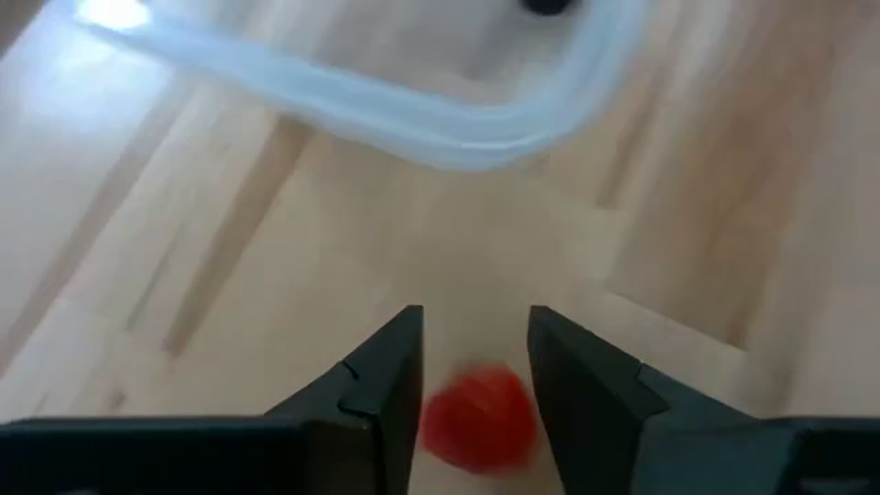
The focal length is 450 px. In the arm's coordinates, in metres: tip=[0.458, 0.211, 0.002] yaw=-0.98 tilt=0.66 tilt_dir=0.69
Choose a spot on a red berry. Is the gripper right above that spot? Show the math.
Red berry: pixel (477, 420)
Spot straight below the gripper: (484, 333)
Offset right in the image ≈ -0.002 m
Offset up in the image ≈ -0.021 m
Image right, in the arm's axes = (cos(yaw), sin(yaw)) = (cos(-0.98), sin(-0.98)) = (0.557, -0.830)
Image up, in the arm's axes = (-sin(yaw), cos(yaw)) = (0.830, 0.557)
Move = offset right · image right + offset up · image up = -0.002 · (0.557, -0.830) + (-0.021) · (0.830, 0.557) = (-0.019, -0.010) m
New position = tip + move = (0.458, 0.211) + (-0.019, -0.010) = (0.439, 0.201) m
Distance to move = √((-0.019)² + (-0.010)²) = 0.021 m
Lined up (within 0.02 m)? 0.021 ≥ 0.02, so no
